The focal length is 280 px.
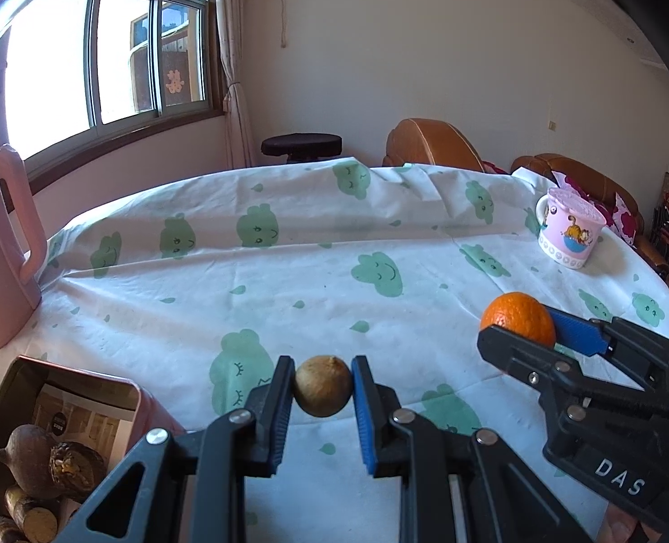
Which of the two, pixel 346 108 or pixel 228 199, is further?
pixel 346 108

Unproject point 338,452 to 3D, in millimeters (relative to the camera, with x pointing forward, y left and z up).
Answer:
(118, -3, -91)

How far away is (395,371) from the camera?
6.32 inches

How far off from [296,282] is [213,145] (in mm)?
1984

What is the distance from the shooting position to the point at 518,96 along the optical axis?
167.0cm

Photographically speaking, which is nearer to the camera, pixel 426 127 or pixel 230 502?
pixel 230 502

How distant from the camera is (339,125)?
6.849 ft

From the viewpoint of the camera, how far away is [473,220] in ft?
1.036

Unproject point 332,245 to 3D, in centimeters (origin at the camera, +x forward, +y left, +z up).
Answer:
(27.8, 0.2, 2.6)

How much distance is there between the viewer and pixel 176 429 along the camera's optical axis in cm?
10.7

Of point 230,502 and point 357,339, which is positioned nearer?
point 230,502

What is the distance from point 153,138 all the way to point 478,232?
5.149 ft

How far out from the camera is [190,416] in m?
0.127

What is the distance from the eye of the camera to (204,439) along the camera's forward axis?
6.0 centimetres

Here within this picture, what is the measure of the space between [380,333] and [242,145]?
85.08 inches

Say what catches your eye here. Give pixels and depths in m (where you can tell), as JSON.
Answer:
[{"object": "pink tin box", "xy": [134, 394]}, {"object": "pink cartoon cup", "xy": [569, 231]}, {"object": "pink jug", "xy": [1, 257]}, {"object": "small brown round fruit", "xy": [322, 385], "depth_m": 0.096}, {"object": "dark stool", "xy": [302, 145], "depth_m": 1.724}]

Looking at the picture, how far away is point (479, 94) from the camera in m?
1.760

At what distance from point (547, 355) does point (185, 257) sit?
0.293 meters
